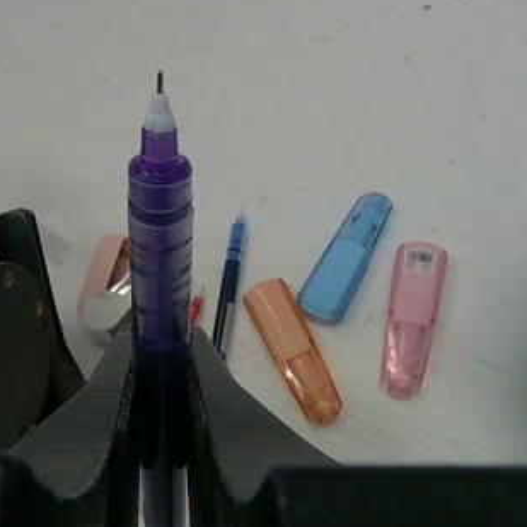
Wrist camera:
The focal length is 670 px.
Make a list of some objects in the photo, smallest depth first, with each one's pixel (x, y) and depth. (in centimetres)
- pink marker: [420, 268], 36.1 cm
- blue marker: [326, 295], 36.9 cm
- orange marker: [272, 306], 37.5 cm
- dark blue pen: [227, 292], 39.4 cm

